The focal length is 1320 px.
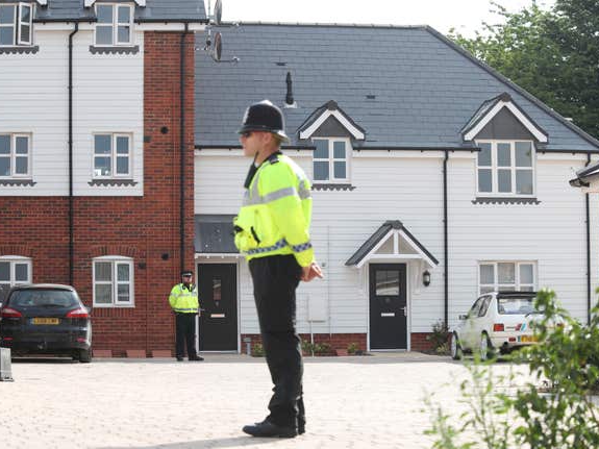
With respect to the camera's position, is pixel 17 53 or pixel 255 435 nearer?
pixel 255 435

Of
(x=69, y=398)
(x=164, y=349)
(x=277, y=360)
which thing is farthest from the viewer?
(x=164, y=349)

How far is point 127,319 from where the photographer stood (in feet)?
103

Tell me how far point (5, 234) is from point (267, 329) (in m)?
23.6

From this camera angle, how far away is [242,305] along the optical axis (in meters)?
32.7

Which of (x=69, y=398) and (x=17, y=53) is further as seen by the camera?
(x=17, y=53)

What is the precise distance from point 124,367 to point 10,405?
10428 millimetres

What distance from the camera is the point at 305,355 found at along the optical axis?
31.5 metres

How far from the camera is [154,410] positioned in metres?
11.3

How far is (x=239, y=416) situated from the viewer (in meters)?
10.8

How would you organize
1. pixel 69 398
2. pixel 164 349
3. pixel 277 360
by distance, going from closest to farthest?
pixel 277 360 → pixel 69 398 → pixel 164 349

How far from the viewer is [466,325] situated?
95.3 ft

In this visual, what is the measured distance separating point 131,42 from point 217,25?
16.0ft

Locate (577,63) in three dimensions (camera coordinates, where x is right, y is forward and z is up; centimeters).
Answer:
(1002, 4768, 582)

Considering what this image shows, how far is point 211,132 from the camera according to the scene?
108ft

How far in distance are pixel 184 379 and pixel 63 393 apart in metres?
4.02

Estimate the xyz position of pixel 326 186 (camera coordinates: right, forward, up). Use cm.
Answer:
(68, 3334, 94)

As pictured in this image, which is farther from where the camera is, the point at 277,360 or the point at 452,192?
the point at 452,192

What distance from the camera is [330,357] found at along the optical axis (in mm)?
29373

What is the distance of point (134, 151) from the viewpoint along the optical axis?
104 ft

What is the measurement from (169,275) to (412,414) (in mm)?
20632

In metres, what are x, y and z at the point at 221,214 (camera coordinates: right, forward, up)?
(-1.94, 32.94, 0.26)

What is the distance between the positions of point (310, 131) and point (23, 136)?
6.99 meters
